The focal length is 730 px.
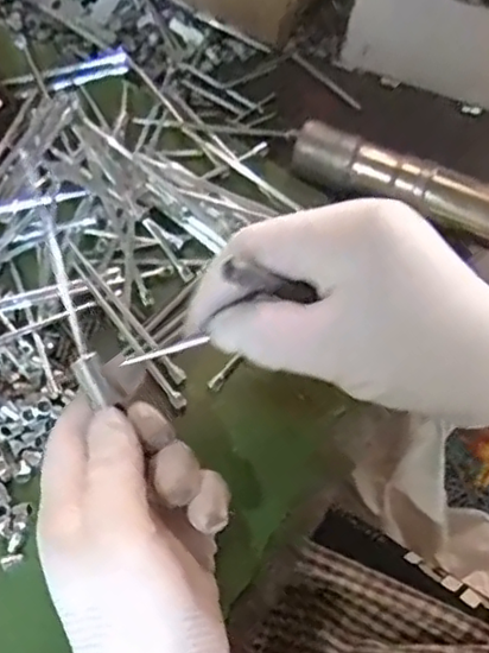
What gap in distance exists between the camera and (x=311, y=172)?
395 millimetres

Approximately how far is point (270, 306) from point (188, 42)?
221 millimetres

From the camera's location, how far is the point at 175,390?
34.8 cm

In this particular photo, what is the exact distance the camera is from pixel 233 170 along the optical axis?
1.308 ft

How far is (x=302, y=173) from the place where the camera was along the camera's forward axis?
0.398m

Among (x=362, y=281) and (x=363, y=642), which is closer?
(x=362, y=281)

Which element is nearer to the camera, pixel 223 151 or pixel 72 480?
pixel 72 480

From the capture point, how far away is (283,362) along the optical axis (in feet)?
0.900

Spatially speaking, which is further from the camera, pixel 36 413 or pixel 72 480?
pixel 36 413

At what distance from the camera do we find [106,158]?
1.227ft

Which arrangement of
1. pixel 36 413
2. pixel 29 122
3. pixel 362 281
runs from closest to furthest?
pixel 362 281 → pixel 36 413 → pixel 29 122

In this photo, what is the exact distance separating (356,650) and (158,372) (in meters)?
0.211

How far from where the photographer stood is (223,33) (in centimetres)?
44.0

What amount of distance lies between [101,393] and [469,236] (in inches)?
8.08

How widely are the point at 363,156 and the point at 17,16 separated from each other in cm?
21.2

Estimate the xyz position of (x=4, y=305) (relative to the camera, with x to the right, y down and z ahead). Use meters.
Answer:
(-0.118, -0.009, 0.359)

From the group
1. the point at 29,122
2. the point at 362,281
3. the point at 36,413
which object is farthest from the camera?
the point at 29,122

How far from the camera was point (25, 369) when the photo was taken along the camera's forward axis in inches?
13.59

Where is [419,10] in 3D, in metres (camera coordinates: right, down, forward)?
(0.083, -0.147, 0.394)

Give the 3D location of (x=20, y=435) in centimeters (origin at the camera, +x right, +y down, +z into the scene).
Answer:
(-10.6, 5.1, 33.4)

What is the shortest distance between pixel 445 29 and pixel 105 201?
185mm

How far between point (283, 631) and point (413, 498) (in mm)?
231

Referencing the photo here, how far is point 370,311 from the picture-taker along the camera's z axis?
27.2 centimetres
